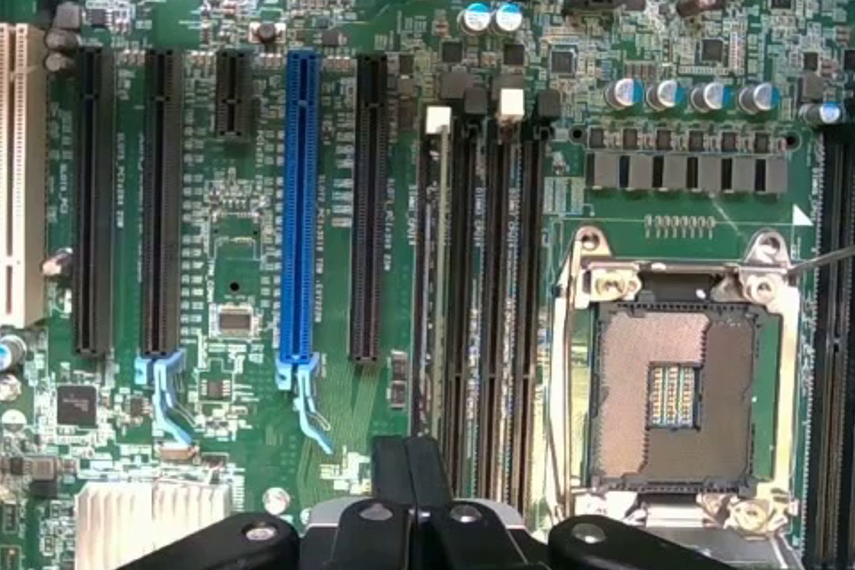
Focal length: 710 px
Query: Measured side to side, is the processor socket @ column 672, row 395 larger than 0.14 m?
Result: no
Query: how far is it the processor socket @ column 672, row 395 to the board @ column 245, row 259
Result: ~0.139 m
Query: Depth reading at the board @ column 245, row 259?
Result: ~0.214 m
Query: How far into the scene is the processor socket @ column 672, row 395, counting from the camera?
Result: ~0.217 m
